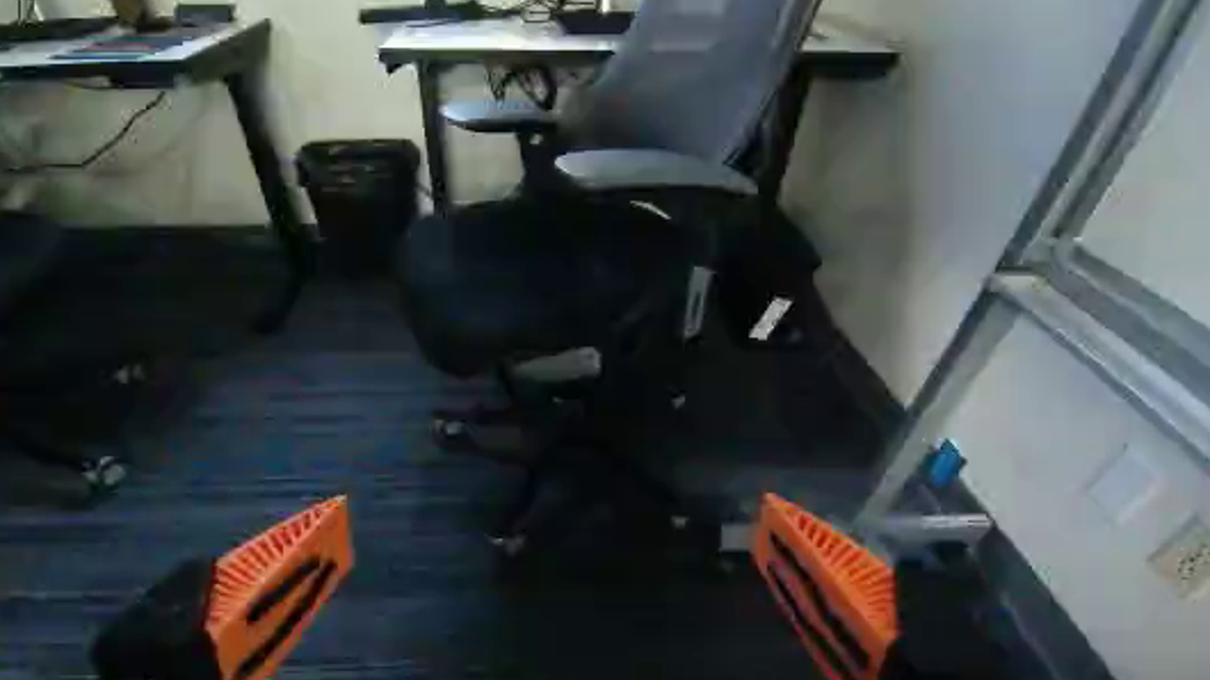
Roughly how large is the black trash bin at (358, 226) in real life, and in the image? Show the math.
Physical size: about 43.9 cm
Endpoints: (358, 140), (358, 274)
Size in pixels = 274 - 140 = 134 px
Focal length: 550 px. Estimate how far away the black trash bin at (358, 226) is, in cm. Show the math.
Distance from the camera = focal length * physical size / size in pixels = 550 * 43.9 / 134 = 180.2 cm
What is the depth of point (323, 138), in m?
1.851
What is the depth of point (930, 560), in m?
1.122
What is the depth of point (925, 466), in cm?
123.0
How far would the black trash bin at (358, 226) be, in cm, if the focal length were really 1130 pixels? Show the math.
Distance from the camera = focal length * physical size / size in pixels = 1130 * 43.9 / 134 = 370.2 cm
